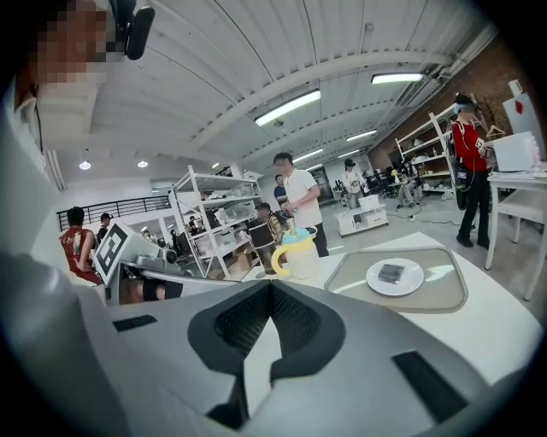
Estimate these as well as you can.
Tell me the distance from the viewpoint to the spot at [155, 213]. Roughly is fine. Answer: 5.45 meters
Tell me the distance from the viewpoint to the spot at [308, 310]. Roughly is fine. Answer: 0.07 meters
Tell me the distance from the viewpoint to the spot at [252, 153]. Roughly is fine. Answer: 3.88 meters
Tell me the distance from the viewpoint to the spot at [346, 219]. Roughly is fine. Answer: 2.31 meters
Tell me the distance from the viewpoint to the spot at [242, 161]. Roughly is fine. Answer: 4.04 meters
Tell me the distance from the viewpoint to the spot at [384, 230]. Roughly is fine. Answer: 1.91 meters
